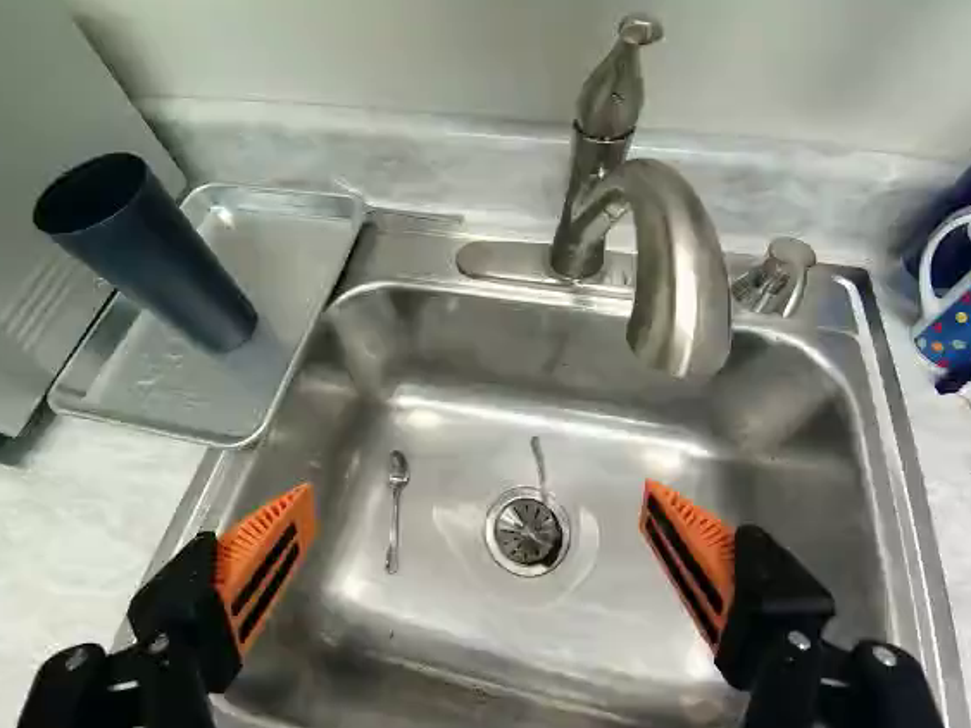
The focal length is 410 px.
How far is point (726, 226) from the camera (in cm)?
45.5
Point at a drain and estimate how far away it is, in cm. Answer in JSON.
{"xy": [528, 532], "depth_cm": 54.8}
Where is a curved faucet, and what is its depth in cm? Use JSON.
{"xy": [685, 271], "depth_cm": 20.1}
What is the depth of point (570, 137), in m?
0.418
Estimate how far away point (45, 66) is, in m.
0.338
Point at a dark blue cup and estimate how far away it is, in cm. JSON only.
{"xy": [183, 278], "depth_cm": 35.0}
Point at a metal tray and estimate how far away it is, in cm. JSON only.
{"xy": [176, 404], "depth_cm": 40.8}
